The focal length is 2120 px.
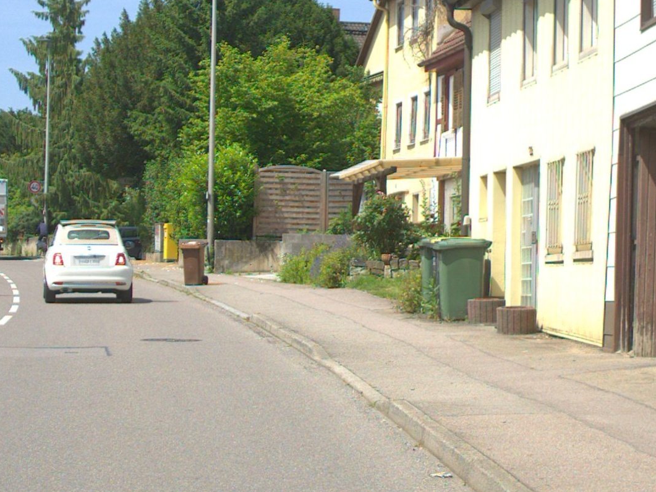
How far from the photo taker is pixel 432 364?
2081 cm

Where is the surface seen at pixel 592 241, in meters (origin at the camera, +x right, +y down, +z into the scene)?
(2.94, -0.05, 23.76)

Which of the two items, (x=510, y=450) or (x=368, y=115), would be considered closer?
(x=510, y=450)

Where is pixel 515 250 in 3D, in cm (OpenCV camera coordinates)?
(252, 6, 2854)

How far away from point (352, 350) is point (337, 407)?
19.0 ft

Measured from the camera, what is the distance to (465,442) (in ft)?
43.5

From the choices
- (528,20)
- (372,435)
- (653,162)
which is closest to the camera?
(372,435)

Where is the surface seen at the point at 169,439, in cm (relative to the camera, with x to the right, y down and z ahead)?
(-110, 133, 1466)

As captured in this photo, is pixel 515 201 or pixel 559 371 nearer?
pixel 559 371

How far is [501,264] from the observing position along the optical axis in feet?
92.0

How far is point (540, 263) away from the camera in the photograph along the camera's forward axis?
89.2 ft

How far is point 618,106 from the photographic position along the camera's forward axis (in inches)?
887

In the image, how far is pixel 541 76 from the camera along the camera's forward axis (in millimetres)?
26792

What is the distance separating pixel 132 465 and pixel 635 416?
12.7ft

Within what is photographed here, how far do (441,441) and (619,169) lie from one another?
29.4 ft

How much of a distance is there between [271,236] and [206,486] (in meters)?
45.4

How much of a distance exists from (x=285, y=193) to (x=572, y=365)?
3824cm

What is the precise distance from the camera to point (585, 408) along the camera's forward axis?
15491mm

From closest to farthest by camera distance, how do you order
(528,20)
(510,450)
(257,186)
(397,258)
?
(510,450), (528,20), (397,258), (257,186)

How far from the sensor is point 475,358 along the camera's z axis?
2144cm

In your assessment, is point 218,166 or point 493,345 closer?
point 493,345

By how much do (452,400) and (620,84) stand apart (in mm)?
7157

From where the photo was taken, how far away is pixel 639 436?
13560mm
